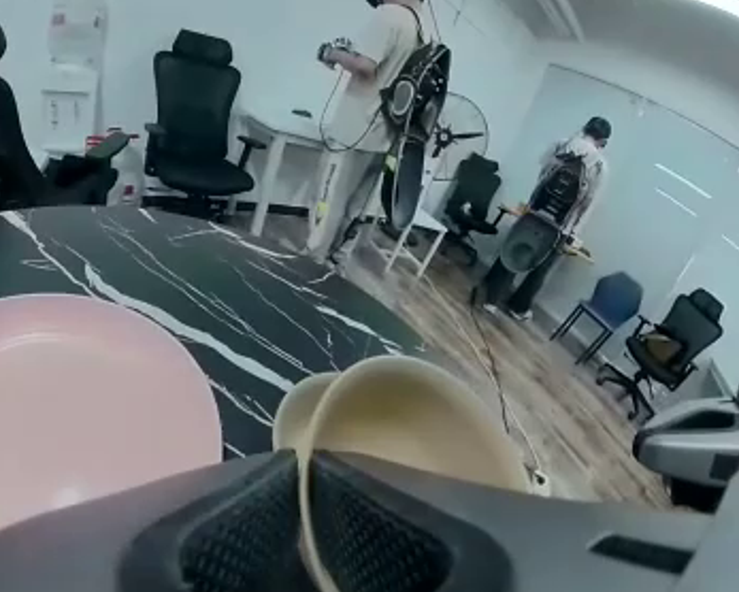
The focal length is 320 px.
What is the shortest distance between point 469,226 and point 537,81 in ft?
6.126

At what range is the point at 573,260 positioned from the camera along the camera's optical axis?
3.095 meters

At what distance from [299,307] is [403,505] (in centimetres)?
32.0

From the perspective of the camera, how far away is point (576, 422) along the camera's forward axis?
1.875 metres

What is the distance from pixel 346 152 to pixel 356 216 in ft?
1.215

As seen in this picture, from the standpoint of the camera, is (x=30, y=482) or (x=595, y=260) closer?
(x=30, y=482)

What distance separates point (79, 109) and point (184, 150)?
60.2 centimetres

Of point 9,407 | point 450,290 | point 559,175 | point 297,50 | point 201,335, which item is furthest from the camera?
point 450,290

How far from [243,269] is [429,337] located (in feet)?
5.316

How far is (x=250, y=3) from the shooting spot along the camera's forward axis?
4.527ft

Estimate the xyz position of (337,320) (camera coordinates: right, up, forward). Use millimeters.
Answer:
(-38, -30, 390)

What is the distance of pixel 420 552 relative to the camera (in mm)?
68

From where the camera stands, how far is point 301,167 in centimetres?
231.8

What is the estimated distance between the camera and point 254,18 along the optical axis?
144.8 cm

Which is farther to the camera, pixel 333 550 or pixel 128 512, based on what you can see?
pixel 333 550

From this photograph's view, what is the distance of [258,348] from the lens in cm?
29.6

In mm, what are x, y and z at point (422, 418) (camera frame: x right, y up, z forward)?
(26, -58, 149)

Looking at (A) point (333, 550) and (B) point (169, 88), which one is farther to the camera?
(B) point (169, 88)

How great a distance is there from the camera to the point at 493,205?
364.0cm

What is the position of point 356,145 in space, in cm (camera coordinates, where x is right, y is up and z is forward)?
(-4.0, 68.3, 139.3)

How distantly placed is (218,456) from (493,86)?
386.6cm

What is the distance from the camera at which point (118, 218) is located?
1.188ft

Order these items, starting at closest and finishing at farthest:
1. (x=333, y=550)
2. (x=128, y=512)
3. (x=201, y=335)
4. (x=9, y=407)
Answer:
(x=128, y=512), (x=333, y=550), (x=9, y=407), (x=201, y=335)
